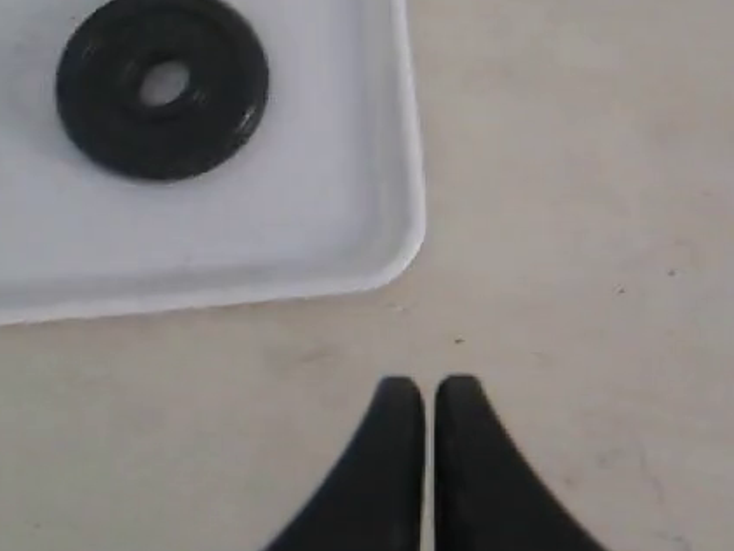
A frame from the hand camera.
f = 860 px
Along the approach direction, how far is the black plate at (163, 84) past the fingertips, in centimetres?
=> 27.8 centimetres.
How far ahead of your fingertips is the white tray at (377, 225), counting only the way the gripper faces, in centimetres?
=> 23.4 centimetres.
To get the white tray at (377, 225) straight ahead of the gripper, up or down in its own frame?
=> Down.
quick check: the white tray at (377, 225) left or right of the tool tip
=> Left.
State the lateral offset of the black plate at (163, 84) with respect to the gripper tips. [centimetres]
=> 12.0 centimetres left.
